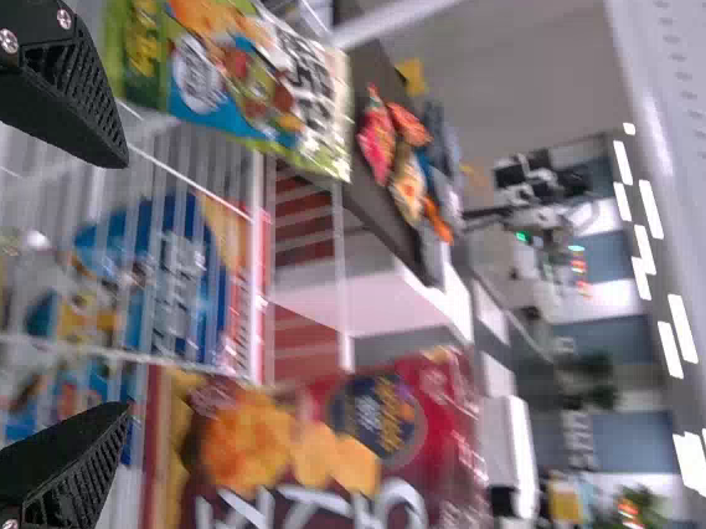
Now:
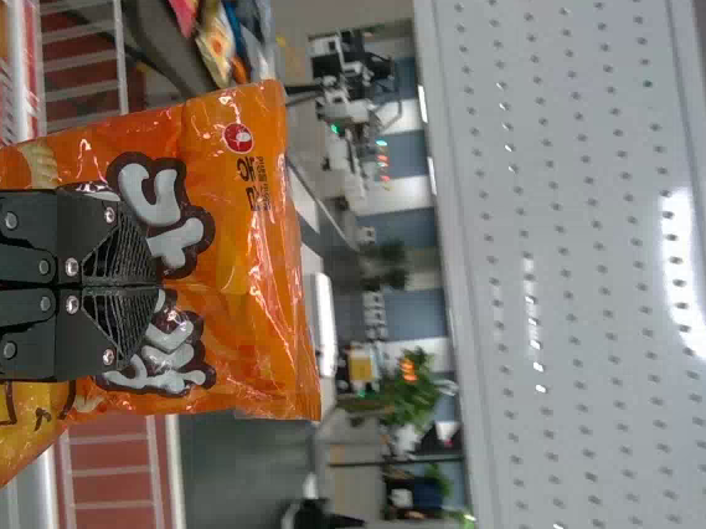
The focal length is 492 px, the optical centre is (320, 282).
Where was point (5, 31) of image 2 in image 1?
[246, 243]
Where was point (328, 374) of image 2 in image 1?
[526, 516]
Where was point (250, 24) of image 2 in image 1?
[438, 163]
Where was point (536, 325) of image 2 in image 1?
out of view
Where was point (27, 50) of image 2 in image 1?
[261, 256]
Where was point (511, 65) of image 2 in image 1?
out of view
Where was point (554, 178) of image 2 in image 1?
out of view
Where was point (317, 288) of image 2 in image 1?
[510, 412]
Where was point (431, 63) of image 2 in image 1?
[688, 267]
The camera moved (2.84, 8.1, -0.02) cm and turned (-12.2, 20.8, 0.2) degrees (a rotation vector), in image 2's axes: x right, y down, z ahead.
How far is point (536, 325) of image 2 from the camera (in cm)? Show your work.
Same point in image 1: out of view, so can't triangulate
Depth ≈ 34.7 cm
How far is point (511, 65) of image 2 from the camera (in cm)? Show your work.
Same point in image 1: out of view, so can't triangulate
Depth ≈ 35.5 cm
